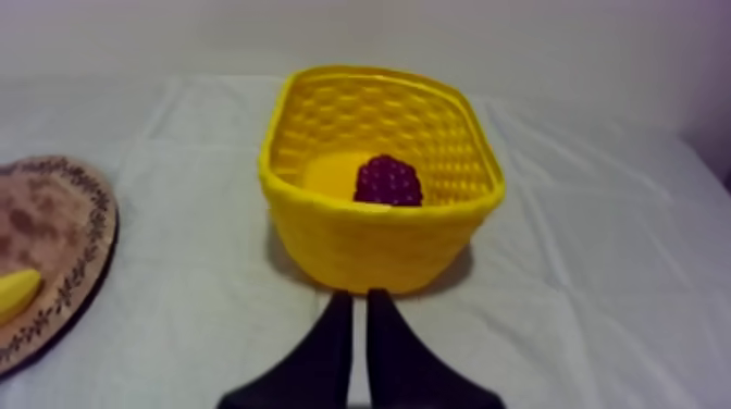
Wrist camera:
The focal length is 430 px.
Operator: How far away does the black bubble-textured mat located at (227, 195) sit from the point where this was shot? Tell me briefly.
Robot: I can't tell, because I don't see any black bubble-textured mat.
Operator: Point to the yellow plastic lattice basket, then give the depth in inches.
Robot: (370, 245), 11.1 in
